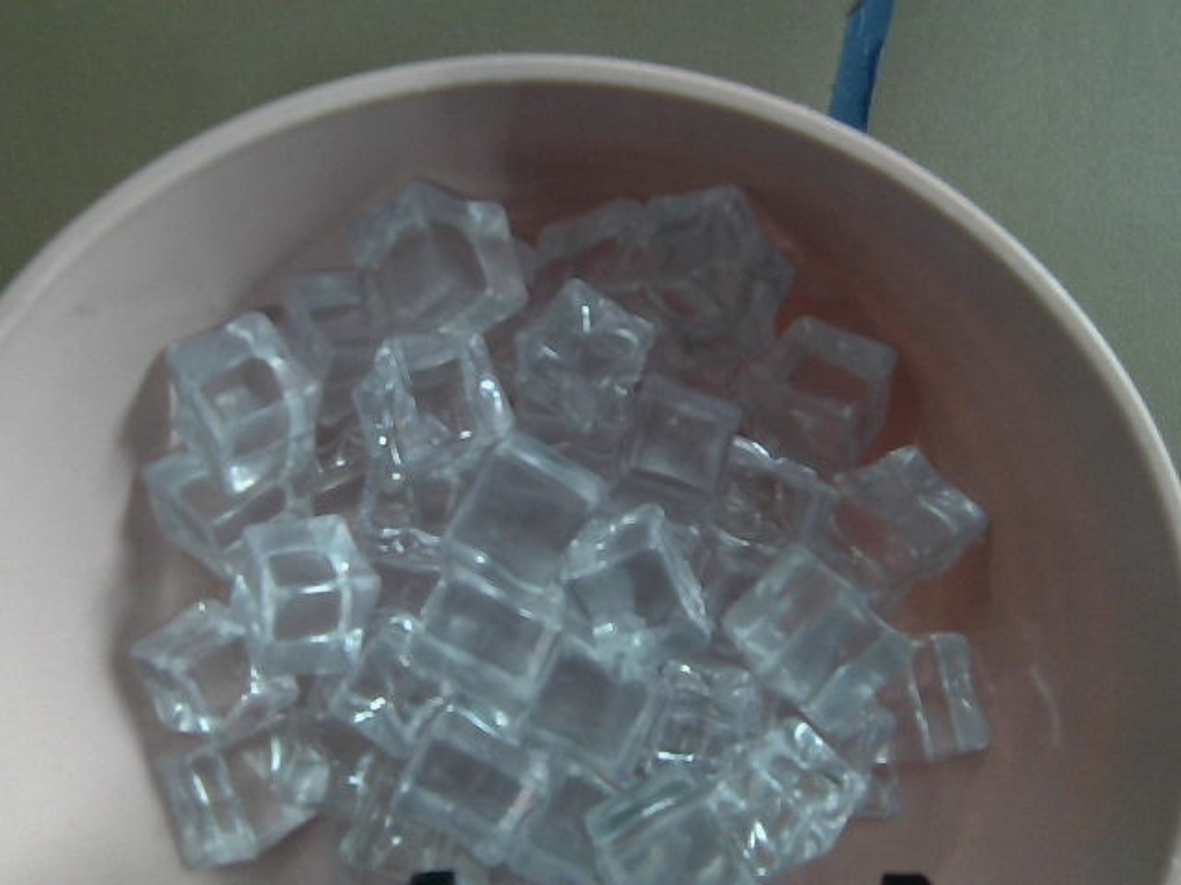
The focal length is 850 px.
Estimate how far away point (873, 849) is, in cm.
18.4
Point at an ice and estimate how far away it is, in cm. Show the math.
Pixel: (248, 401)
Edge pixels: (215, 330), (276, 476)
Size in pixels = sqrt((276 - 215)^2 + (476 - 330)^2) = 158 px
Real size ≈ 2.9 cm
Distance from the camera = focal length * real size / size in pixels = 850 * 2.9 / 158 = 15.6 cm
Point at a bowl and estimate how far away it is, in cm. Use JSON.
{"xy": [1023, 406], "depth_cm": 13.8}
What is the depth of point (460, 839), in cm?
16.3
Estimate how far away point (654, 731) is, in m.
0.163
